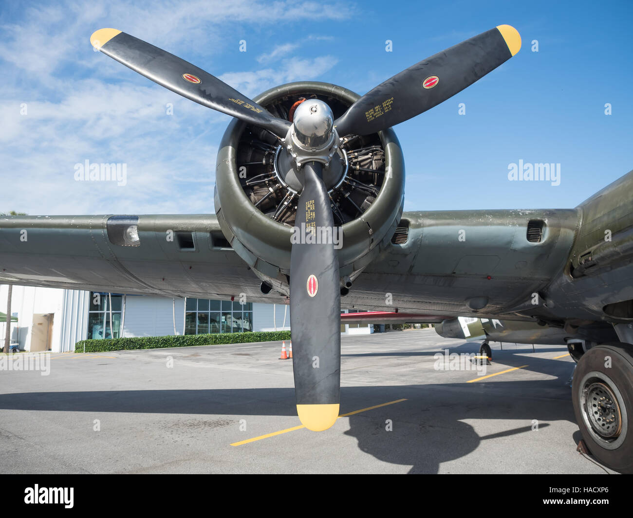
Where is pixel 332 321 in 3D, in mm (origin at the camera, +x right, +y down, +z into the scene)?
(158, 623, 4098)

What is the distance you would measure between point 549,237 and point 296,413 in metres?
5.48

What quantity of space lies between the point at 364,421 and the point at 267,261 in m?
3.92

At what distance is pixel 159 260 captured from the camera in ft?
21.8

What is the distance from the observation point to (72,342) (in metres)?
28.8

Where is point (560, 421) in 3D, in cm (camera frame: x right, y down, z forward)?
(425, 285, 715)

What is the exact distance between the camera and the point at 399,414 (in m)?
7.74

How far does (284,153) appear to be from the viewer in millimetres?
4898

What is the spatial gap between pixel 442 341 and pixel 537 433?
3011 centimetres

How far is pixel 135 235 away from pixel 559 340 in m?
13.8

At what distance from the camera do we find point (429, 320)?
16.1 m

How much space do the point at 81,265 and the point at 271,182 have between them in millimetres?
4306

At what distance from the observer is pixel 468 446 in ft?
18.6

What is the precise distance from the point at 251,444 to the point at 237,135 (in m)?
4.28

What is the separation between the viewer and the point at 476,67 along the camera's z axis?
5117 mm

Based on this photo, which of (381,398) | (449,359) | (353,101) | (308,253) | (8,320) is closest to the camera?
(308,253)

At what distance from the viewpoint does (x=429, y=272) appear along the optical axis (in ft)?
20.4

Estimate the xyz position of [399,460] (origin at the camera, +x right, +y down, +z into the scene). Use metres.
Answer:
(1.04, 2.52, 5.11)

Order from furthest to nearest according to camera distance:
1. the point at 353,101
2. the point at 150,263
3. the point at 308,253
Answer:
the point at 150,263
the point at 353,101
the point at 308,253

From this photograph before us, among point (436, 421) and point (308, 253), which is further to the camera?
point (436, 421)

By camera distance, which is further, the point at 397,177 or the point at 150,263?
the point at 150,263

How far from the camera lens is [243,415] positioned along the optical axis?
7891mm

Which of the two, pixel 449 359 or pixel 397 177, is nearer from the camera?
pixel 397 177
